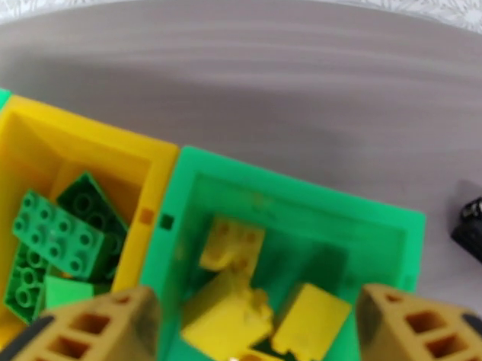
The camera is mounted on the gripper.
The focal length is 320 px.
How far to the left or right of where the gripper is pointing is the yellow-stocked green bin at (385, 225), in inches? A rough figure will do. Positive means right.
=> 2
How much reach is still needed along the approach axis to get level with the yellow-stocked green bin at (385, 225), in inches? A rough figure will do.
=> 2
